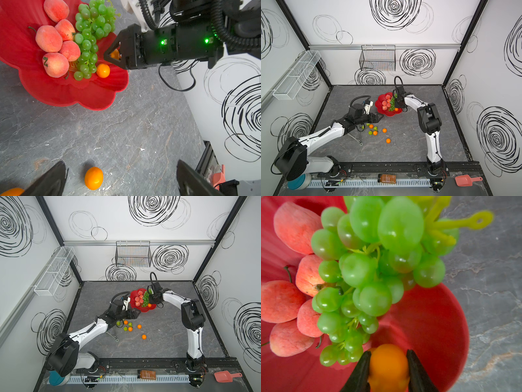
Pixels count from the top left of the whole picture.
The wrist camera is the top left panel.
what is distance of the red scalloped fruit bowl at x=66, y=93 to the camera
A. 22.3 centimeters
B. 10.7 centimeters
Answer: A
How far does the camera sit from the loose tangerine at x=93, y=178?
A. 13.5 centimeters
B. 30.2 centimeters
C. 20.2 centimeters
Answer: C
What would you say the width of the loose tangerine at x=93, y=178 is?
A. 12.4 centimeters
B. 3.2 centimeters
C. 1.6 centimeters
D. 6.3 centimeters
Answer: B
Please give distance of the loose tangerine at x=93, y=178 from the red scalloped fruit bowl at x=66, y=93.
A. 21.5 centimeters
B. 14.7 centimeters
Answer: B
